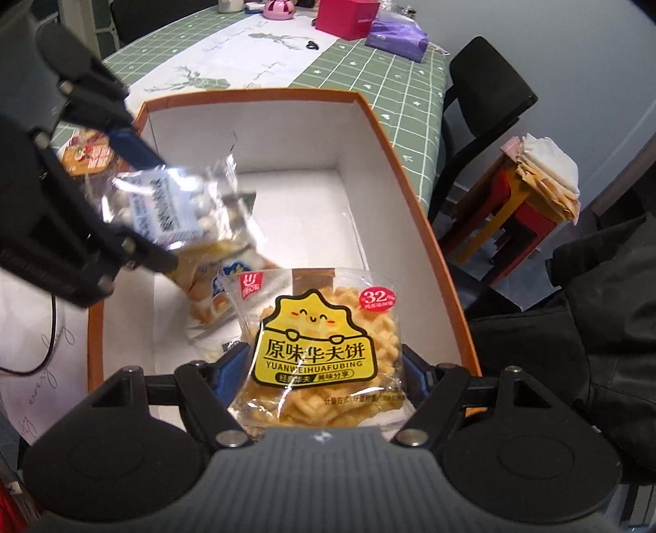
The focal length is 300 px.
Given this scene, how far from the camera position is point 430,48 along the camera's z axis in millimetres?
699

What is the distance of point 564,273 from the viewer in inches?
22.30

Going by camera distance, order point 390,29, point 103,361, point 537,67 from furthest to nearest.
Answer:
point 537,67 → point 390,29 → point 103,361

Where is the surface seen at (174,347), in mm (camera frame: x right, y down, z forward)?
(-128, 60, 237)

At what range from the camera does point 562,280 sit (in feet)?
1.894

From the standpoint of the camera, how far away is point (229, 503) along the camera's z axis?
1.49 inches

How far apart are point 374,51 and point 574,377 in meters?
0.799

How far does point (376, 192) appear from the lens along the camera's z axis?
259 millimetres

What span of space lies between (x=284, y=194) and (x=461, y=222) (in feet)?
2.953

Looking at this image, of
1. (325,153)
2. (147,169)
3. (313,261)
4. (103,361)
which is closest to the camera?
(103,361)

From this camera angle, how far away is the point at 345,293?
5.75 inches

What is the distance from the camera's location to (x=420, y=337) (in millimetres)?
208

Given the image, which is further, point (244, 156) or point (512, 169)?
point (512, 169)

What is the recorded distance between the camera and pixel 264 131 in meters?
0.286

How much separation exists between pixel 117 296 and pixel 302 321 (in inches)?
5.26

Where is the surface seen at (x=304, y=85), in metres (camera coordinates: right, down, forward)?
(-0.032, -0.329, 0.452)

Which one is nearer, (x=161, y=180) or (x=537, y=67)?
(x=161, y=180)

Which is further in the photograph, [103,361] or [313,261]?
[313,261]

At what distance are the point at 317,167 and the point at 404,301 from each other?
205mm

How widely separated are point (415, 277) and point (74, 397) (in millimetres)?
311

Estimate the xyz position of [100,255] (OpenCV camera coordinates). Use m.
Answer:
(-0.087, -0.008, 0.097)

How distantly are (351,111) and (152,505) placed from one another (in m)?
0.327

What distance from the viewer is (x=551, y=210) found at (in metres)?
0.739
